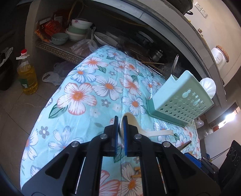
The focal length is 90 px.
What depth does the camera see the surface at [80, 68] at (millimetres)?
194 mm

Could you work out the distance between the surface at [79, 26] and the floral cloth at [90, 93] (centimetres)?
53.7 cm

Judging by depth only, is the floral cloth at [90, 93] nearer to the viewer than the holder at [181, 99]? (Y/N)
Y

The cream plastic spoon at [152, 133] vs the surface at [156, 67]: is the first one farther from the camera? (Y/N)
N

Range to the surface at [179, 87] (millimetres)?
161 mm

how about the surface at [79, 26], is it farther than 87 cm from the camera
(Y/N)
N

